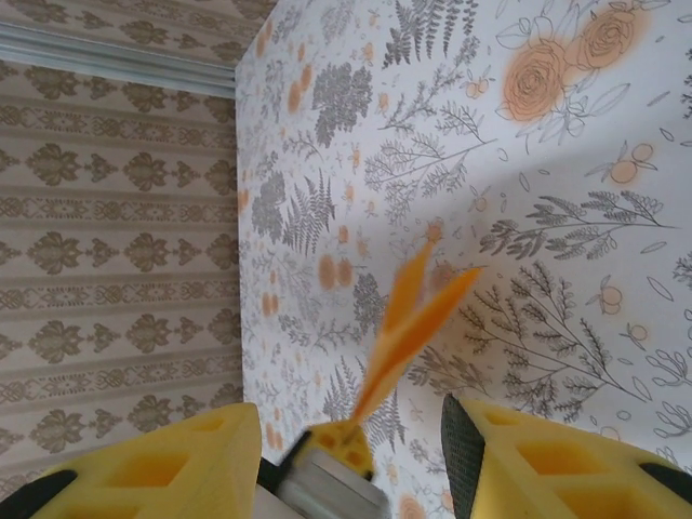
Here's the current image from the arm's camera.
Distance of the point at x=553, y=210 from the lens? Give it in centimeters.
Roughly 23 cm.

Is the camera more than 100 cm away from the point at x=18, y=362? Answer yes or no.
no

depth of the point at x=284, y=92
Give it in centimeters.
57 cm from the camera.

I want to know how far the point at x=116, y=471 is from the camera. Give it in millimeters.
About 63 mm from the camera.

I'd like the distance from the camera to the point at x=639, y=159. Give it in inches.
Looks like 8 in.

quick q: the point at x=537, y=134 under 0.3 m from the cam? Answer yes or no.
yes

